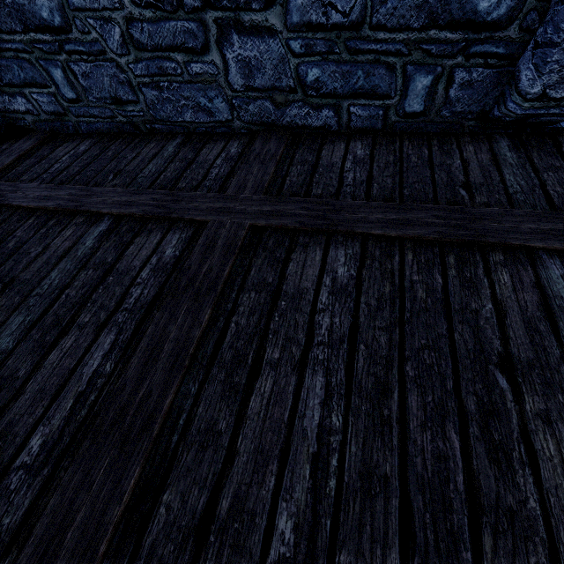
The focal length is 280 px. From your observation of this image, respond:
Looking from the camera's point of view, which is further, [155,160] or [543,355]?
[155,160]

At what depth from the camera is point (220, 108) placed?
2787 millimetres

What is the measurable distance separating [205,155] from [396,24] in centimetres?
181

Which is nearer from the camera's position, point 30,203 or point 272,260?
point 272,260

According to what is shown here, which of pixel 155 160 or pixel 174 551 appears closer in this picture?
pixel 174 551

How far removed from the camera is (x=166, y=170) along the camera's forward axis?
8.66 feet

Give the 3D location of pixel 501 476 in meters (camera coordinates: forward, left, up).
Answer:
(1.04, -0.81, -0.71)

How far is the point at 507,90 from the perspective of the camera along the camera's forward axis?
6.91 feet

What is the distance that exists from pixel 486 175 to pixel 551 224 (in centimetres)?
59

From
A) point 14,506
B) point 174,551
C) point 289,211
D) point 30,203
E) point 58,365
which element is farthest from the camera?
point 30,203

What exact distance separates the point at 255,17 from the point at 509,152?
2.23 m

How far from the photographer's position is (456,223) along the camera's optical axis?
177 cm

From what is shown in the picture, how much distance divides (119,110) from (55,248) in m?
1.86

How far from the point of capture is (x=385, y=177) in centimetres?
219

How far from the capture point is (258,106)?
268cm

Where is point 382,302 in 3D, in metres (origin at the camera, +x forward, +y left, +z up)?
(1.53, -0.55, -0.11)

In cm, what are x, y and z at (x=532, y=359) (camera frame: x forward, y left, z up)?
(127, -113, -35)

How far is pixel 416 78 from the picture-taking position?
2.23 metres

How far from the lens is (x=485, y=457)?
1073mm

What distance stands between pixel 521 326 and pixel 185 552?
171 cm

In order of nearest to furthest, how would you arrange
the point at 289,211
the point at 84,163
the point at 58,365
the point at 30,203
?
the point at 58,365 < the point at 289,211 < the point at 30,203 < the point at 84,163

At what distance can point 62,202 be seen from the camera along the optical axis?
245 cm

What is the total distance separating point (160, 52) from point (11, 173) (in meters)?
2.05
